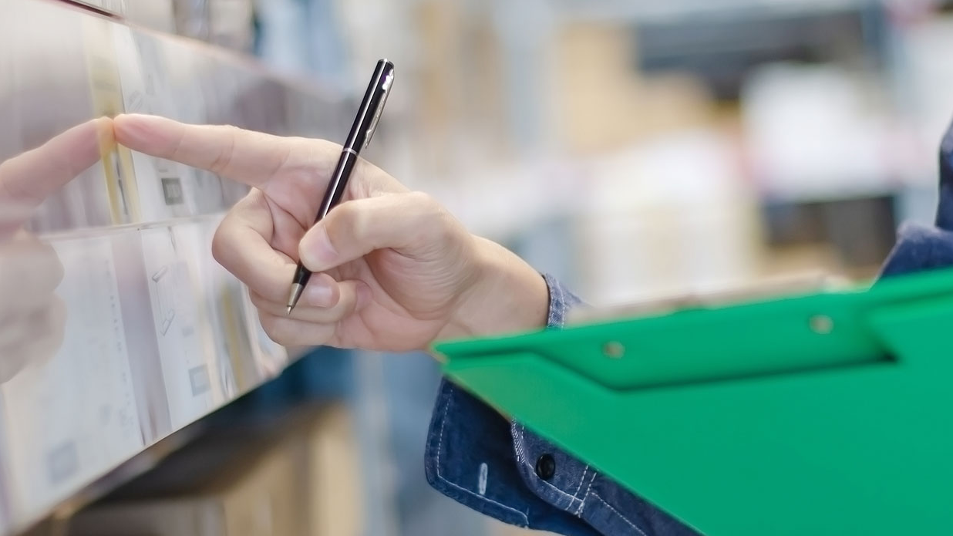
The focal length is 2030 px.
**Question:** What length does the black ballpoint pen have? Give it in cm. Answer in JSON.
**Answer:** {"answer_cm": 13.5}

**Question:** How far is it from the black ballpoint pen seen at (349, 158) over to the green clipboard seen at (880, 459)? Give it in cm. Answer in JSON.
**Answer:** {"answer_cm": 30.4}

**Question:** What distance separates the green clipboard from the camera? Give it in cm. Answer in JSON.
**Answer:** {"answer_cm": 88.3}

